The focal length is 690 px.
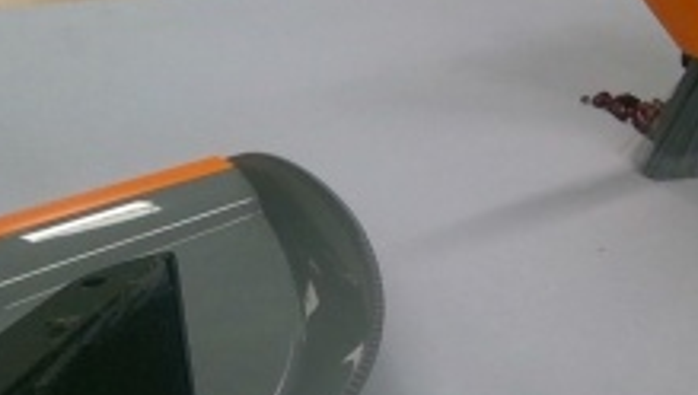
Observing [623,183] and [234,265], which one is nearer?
[234,265]

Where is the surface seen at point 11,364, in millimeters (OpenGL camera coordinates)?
(-30, -15, -67)

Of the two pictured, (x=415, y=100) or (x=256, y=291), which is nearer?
(x=256, y=291)

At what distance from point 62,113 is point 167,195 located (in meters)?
0.073

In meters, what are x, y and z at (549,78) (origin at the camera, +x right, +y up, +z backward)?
(0.114, 0.068, -0.386)

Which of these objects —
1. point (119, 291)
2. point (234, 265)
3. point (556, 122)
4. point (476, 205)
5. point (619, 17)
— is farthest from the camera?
point (619, 17)

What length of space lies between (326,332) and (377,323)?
0.027 metres

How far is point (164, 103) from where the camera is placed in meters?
0.318

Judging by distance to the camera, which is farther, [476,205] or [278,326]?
[476,205]

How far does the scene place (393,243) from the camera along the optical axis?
0.837 ft

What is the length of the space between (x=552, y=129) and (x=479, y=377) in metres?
0.172

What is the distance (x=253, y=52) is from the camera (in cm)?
36.9

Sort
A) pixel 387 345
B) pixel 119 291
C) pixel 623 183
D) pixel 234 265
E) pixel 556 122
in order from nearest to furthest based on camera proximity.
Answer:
1. pixel 119 291
2. pixel 387 345
3. pixel 234 265
4. pixel 623 183
5. pixel 556 122

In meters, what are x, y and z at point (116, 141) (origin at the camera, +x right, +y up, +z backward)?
(-0.089, 0.021, -0.290)

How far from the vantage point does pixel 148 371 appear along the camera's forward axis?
0.082 meters

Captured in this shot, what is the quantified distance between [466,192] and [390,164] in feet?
0.116

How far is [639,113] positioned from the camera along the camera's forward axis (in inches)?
14.22

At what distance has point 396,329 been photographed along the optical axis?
0.220m

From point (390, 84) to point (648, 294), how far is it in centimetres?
17.3

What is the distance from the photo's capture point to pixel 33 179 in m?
0.265

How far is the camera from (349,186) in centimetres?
28.2

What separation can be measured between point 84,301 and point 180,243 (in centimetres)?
16.4

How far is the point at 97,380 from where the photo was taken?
2.87 inches
